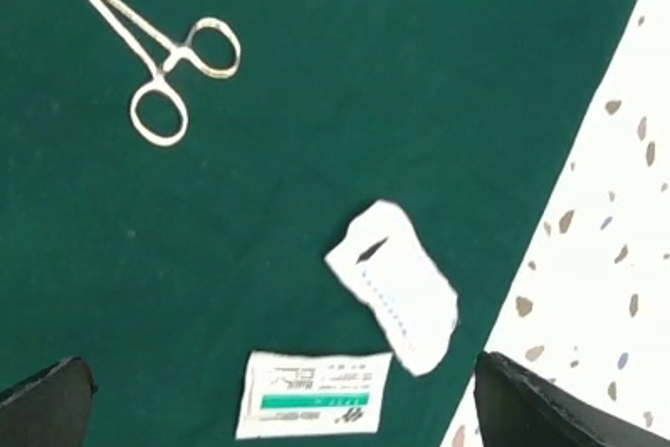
* **left or right the torn white packet at (382, 262):** right
* **the scissors at (104, 2) left/right from fingers:** 0.084 m left
* **the torn white packet at (382, 262) distance from viewpoint:** 0.365 m
